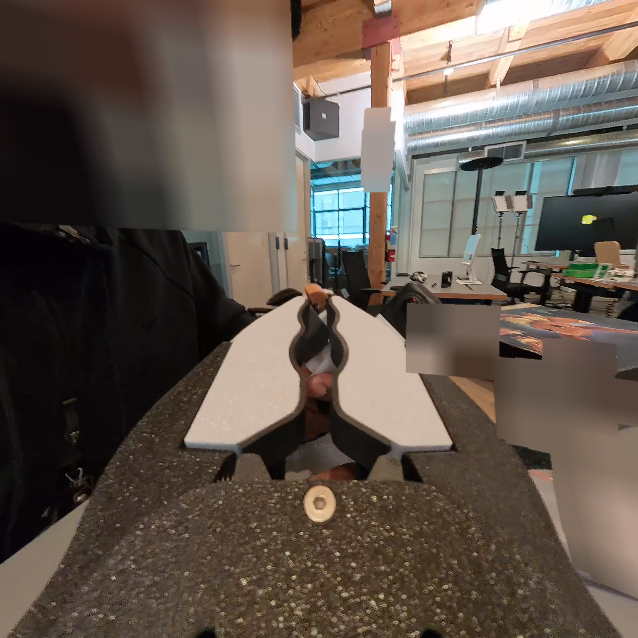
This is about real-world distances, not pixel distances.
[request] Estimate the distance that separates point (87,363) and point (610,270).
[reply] 4.04 m
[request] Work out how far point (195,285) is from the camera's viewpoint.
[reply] 0.40 m
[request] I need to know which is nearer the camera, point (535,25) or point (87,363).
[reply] point (87,363)
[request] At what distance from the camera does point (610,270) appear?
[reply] 2.71 m
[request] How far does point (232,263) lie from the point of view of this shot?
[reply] 2.79 m
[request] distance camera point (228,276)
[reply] 2.71 m
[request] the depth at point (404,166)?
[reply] 4.73 m
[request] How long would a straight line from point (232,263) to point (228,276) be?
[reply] 0.17 m
